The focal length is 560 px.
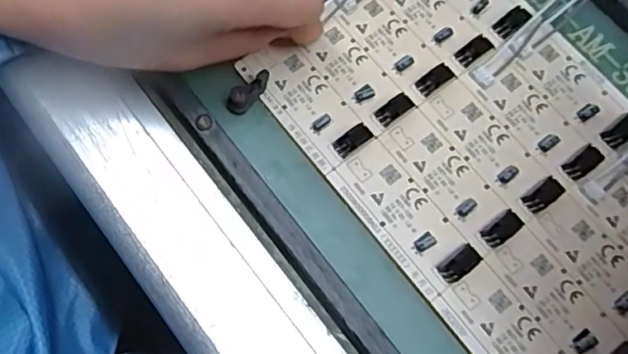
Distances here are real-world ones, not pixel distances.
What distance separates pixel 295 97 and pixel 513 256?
11.1cm

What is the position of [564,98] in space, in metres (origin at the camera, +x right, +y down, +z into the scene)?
(0.107, -0.035, 0.277)

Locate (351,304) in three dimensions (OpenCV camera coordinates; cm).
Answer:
(1.3, 4.9, 22.4)

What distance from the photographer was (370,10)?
27.1 centimetres

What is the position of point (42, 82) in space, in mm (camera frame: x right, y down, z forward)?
(-117, -41, 220)

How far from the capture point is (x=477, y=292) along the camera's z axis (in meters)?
0.246

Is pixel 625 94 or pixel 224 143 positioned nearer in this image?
pixel 224 143

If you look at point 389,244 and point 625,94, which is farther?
point 625,94

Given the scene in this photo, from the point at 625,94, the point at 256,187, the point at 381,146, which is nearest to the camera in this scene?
the point at 256,187

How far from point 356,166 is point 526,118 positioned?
8.0 cm

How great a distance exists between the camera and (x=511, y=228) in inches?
9.82

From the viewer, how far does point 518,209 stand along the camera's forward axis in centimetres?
25.8

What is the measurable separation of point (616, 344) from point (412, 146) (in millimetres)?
108

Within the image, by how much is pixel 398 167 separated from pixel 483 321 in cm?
6.9

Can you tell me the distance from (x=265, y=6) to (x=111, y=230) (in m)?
0.105

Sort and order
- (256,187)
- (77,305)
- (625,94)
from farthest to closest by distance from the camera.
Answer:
(77,305)
(625,94)
(256,187)

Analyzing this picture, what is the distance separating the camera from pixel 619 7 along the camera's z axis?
0.935 ft

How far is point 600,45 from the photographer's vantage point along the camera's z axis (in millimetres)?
287

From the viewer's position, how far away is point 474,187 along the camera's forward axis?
0.846ft

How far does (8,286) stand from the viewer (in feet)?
1.345

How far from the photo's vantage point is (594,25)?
0.943 feet

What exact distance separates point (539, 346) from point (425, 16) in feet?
0.489

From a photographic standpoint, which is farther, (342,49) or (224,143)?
(342,49)
